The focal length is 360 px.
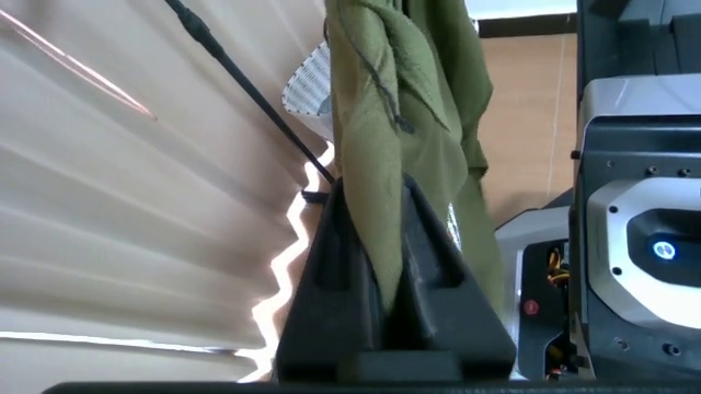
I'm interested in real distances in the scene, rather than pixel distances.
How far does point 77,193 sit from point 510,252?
893 mm

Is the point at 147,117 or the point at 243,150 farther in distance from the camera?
the point at 243,150

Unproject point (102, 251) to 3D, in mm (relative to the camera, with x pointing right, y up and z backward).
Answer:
(-491, -106, -711)

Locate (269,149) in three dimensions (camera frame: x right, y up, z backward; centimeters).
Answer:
(-24.6, 15.7, -113.9)

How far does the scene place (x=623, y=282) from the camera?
313mm

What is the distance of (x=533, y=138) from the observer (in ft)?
3.990

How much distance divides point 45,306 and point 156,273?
0.721ft

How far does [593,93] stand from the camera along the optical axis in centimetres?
39.2

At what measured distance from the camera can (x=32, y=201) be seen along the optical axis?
602 millimetres

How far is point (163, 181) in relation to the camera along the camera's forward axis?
2.697 feet

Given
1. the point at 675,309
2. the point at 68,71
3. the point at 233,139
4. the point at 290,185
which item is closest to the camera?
the point at 675,309

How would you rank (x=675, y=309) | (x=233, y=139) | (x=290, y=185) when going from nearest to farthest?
(x=675, y=309) → (x=233, y=139) → (x=290, y=185)

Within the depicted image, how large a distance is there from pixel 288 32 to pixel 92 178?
0.743 m

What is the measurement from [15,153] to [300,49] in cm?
85.9

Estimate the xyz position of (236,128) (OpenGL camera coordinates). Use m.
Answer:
(-0.311, 0.197, -1.001)

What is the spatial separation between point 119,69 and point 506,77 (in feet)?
4.166

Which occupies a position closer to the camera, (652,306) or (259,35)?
(652,306)

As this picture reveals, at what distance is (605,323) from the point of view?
1.058 feet

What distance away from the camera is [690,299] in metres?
0.293

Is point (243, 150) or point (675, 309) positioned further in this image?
point (243, 150)

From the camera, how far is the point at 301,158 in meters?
1.296

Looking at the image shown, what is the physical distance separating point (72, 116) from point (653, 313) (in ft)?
2.845

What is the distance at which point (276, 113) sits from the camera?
1.114 m
